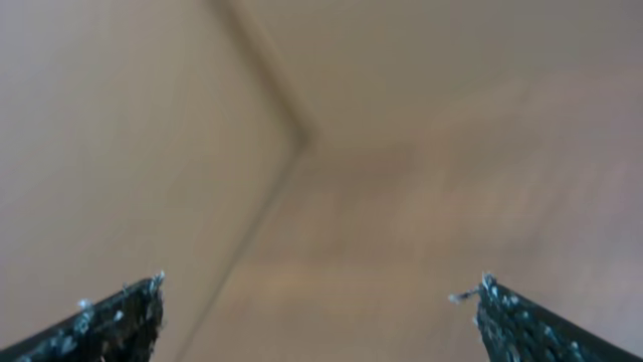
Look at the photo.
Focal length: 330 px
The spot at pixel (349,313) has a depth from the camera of 16.2 in.
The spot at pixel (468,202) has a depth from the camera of 17.3 in.
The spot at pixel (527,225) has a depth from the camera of 14.6 in.
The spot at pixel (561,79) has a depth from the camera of 20.6 in.
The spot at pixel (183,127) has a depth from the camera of 24.5 in.
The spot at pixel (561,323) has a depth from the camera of 2.7 in.
